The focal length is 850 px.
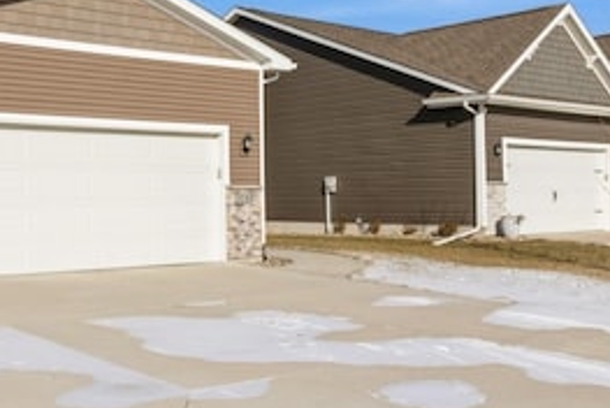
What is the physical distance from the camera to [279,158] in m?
25.0

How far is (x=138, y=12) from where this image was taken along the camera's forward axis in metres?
14.0

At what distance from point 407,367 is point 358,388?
0.93m

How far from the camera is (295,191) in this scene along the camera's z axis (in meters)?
24.5

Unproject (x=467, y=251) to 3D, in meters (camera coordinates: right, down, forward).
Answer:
(3.27, 0.95, 18.51)

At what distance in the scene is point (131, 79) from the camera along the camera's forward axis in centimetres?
1382

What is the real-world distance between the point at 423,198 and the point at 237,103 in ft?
26.4

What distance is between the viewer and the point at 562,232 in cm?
2360

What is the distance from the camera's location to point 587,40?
25203mm

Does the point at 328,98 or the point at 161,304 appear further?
the point at 328,98

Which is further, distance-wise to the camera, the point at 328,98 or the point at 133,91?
the point at 328,98

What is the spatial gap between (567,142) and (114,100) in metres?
14.3

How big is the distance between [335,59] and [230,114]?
8718 mm

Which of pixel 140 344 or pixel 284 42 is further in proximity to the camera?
pixel 284 42

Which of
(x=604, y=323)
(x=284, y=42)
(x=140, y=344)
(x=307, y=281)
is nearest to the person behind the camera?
(x=140, y=344)

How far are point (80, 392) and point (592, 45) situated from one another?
22274mm

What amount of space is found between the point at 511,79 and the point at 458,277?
9.83 m

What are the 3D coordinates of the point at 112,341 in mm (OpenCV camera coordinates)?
(-1836, 1313, 8014)

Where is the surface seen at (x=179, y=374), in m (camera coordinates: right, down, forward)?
(-1.01, 1.36, 6.82)

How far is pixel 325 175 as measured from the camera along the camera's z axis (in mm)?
23847

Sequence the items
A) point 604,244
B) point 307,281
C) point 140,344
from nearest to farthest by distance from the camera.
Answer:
point 140,344
point 307,281
point 604,244

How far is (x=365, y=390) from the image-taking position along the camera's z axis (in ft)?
21.7

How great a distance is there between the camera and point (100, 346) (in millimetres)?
7771
